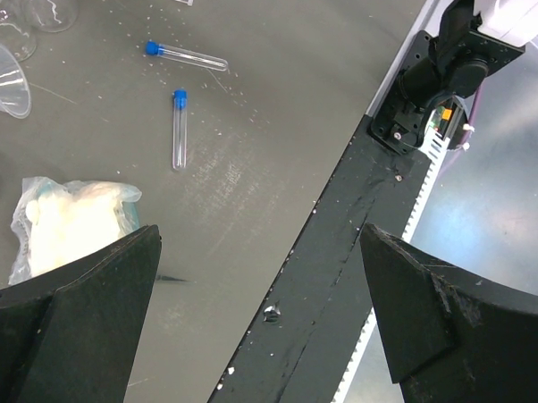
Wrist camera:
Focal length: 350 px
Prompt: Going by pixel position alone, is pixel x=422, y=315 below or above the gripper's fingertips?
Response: Below.

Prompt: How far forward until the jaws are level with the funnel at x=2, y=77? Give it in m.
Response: 0.176 meters.

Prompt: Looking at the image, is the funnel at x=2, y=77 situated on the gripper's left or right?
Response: Left.

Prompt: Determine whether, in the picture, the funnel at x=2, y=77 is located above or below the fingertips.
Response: Above.

